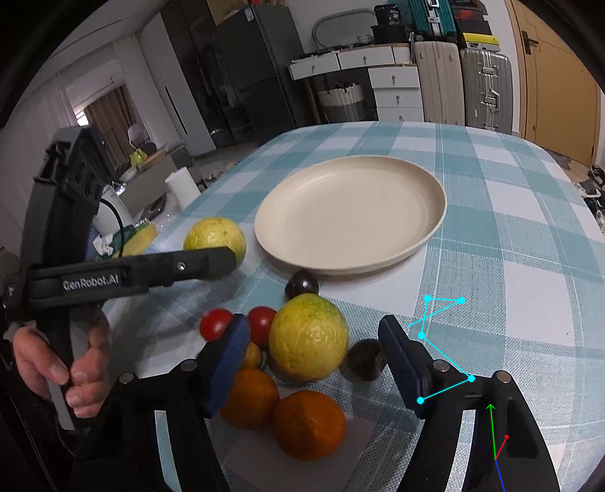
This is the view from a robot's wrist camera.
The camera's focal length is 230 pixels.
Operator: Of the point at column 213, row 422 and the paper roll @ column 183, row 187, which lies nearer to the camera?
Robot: the point at column 213, row 422
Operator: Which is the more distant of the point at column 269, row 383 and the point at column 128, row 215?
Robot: the point at column 128, row 215
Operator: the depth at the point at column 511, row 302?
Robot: 128 millimetres
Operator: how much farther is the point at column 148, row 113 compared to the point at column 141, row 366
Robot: 1915 millimetres
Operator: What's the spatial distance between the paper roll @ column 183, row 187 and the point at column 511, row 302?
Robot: 691 millimetres
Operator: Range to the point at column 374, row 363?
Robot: 118 millimetres
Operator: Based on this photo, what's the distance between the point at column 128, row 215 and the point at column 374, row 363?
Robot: 937 millimetres
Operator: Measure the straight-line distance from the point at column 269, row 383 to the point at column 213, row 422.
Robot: 67 millimetres
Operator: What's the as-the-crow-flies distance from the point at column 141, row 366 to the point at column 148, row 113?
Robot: 3564 millimetres
